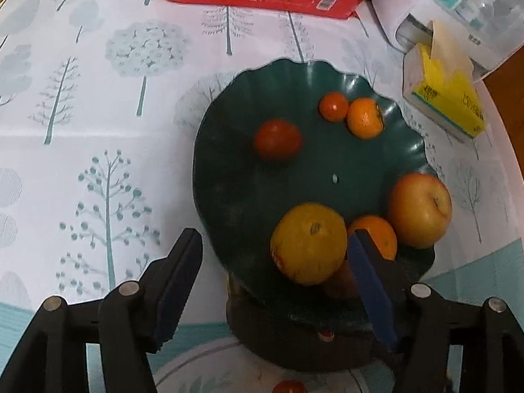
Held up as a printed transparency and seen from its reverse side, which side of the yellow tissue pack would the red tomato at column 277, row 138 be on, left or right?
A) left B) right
B) right
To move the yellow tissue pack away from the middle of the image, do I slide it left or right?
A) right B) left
A) right
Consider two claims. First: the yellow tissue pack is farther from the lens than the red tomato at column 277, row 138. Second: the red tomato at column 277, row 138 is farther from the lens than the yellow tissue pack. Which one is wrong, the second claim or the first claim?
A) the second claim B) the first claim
A) the second claim
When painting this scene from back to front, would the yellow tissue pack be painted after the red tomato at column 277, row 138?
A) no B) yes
A) no
